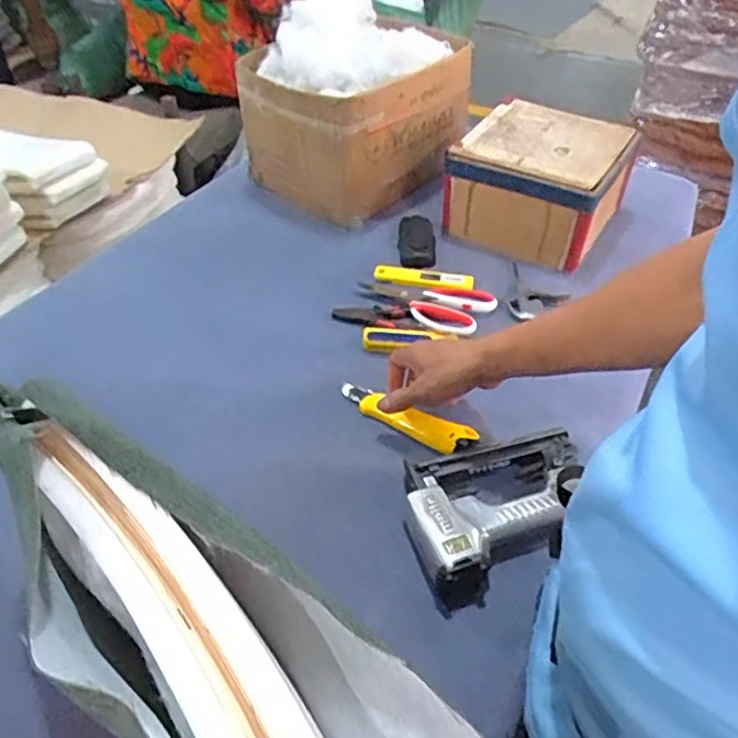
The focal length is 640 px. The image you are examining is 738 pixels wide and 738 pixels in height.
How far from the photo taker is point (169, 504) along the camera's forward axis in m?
0.360

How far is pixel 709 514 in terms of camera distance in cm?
26.1

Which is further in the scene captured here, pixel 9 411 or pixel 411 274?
pixel 411 274

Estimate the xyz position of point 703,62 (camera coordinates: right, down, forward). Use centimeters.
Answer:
(84.3, -77.4, 160.3)

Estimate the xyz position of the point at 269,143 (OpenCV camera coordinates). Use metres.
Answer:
(-0.150, -0.340, 0.958)

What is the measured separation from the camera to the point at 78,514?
1.228 ft

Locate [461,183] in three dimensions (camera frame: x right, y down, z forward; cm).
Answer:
(12.8, -25.4, 87.3)

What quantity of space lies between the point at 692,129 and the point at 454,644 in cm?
173.9

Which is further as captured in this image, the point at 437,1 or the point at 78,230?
the point at 437,1

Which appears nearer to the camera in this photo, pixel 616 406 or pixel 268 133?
pixel 616 406

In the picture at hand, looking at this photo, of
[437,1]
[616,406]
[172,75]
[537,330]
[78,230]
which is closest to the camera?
[537,330]

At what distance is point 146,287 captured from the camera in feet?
2.732

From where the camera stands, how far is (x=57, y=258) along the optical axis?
1.470 m

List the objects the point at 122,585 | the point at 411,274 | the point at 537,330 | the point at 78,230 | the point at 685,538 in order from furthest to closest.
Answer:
the point at 78,230, the point at 411,274, the point at 537,330, the point at 122,585, the point at 685,538

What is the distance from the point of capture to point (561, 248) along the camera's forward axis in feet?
2.843

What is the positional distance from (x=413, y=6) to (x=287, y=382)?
5.614ft

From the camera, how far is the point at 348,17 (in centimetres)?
93.7

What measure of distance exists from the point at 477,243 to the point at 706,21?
3.711 feet

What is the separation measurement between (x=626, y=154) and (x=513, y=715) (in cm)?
73.7

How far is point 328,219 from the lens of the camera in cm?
96.8

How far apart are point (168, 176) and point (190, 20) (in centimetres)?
46.1

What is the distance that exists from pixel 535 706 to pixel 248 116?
2.810ft

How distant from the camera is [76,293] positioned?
31.93 inches
